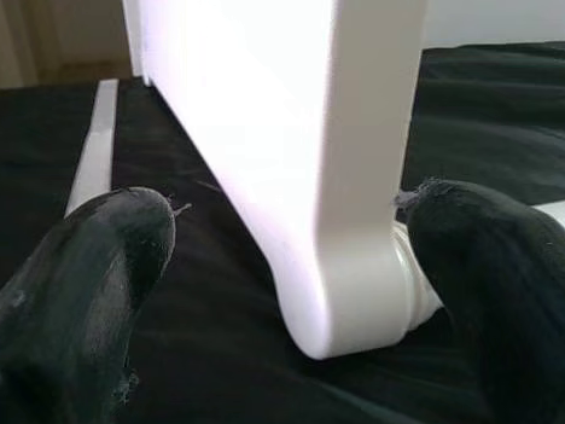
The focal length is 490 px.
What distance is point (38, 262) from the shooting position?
65mm

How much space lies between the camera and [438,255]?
0.091m

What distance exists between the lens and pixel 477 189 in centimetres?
8.9

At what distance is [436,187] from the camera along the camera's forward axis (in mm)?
95

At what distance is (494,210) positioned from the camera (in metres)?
0.079

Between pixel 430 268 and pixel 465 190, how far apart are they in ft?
0.056

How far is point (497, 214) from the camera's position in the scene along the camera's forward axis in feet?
0.255

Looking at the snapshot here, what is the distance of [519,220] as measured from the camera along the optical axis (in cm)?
7.4

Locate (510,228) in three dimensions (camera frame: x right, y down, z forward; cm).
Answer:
(3.3, 0.2, 7.4)

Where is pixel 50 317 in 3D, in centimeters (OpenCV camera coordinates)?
(-2.8, 1.3, 5.8)

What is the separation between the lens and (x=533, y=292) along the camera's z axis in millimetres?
68

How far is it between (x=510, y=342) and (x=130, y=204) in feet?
0.210

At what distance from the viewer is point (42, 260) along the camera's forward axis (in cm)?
6.5

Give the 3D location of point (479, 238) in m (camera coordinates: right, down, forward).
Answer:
(0.030, 0.004, 0.077)
